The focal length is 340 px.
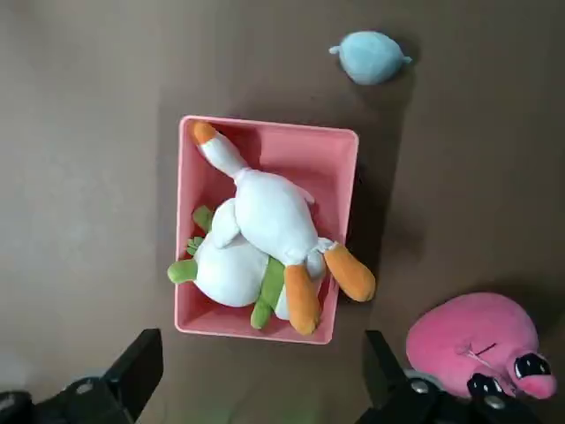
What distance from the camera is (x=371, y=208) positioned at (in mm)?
581

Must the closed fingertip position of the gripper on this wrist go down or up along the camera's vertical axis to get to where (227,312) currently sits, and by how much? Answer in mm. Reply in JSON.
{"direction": "down", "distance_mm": 111}

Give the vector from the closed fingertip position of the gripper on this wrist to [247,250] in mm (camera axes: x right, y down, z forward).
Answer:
(-44, -1, 343)

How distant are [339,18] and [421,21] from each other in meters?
0.126

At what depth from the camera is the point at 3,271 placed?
618mm

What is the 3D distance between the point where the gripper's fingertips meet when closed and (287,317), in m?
0.382

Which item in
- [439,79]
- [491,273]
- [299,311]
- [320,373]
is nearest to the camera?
[299,311]

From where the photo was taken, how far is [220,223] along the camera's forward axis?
500 millimetres

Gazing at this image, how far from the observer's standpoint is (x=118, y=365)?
0.113 m

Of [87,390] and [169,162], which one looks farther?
[169,162]

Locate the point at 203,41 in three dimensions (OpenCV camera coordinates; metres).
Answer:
(-0.126, -0.271, 0.533)

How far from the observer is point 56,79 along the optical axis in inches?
21.62

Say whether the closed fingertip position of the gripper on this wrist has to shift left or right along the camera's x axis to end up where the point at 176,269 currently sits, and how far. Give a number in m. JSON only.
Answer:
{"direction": "left", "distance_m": 0.146}

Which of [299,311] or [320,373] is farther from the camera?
[320,373]

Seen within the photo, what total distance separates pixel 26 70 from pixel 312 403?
772mm

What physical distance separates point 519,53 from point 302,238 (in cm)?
44.6

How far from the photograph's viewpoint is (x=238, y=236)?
19.79 inches

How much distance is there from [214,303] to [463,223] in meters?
0.449

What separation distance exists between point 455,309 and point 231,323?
37.1cm

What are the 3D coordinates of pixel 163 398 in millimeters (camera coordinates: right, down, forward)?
(-235, 364, 665)

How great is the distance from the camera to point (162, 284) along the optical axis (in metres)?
0.617

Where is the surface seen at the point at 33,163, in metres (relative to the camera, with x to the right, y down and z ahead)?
(-0.426, -0.085, 0.578)

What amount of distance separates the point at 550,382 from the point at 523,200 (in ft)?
0.925

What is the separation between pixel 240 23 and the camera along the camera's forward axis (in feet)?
1.730

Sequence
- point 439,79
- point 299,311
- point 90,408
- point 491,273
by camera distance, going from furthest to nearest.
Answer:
point 491,273 → point 439,79 → point 299,311 → point 90,408

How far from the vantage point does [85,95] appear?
554 mm

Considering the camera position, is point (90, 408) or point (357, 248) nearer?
point (90, 408)
